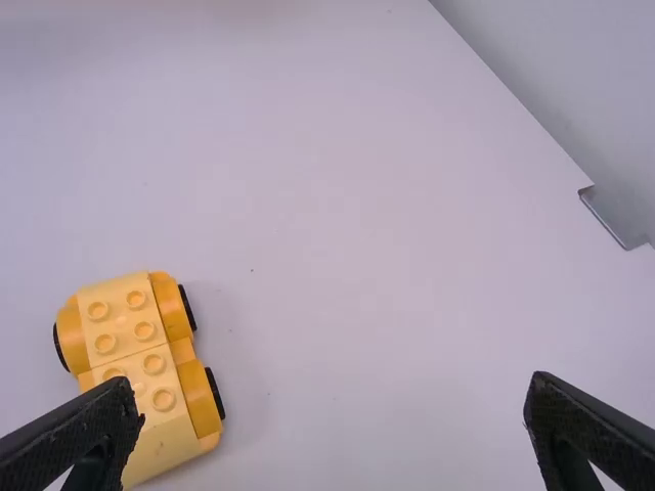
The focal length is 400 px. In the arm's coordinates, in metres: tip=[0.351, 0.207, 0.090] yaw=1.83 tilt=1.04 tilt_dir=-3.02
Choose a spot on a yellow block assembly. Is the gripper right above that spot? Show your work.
Yellow block assembly: pixel (128, 326)
Going straight down, the gripper lands at: (277, 456)
Gap right in the picture: about -0.073 m
Gap up in the picture: about 0.047 m
Picture right, in the arm's axes = (cos(yaw), sin(yaw)) = (cos(1.83), sin(1.83)) = (-0.256, 0.967)
Picture up, in the arm's axes = (-sin(yaw), cos(yaw)) = (-0.967, -0.256)
Move = gap right * picture right + gap up * picture up = -0.073 * (-0.256, 0.967) + 0.047 * (-0.967, -0.256) = (-0.027, -0.083) m
New position = tip + move = (0.351, 0.207) + (-0.027, -0.083) = (0.324, 0.124) m
Distance to move = sqrt((-0.027)^2 + (-0.083)^2) = 0.087 m
Lined up (within 0.02 m)? 0.087 >= 0.02, so no
